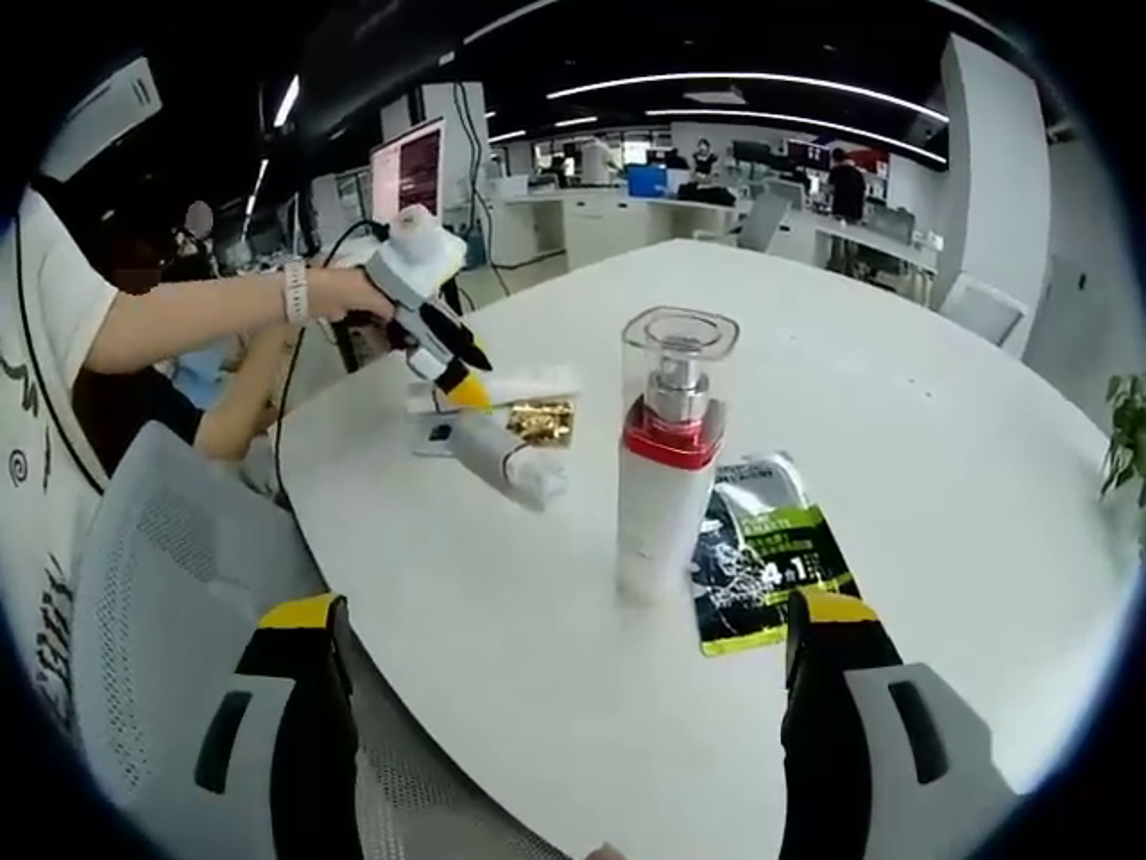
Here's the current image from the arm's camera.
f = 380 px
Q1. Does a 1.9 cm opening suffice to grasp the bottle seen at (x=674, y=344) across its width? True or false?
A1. false

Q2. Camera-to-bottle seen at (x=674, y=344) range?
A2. 12.3 cm

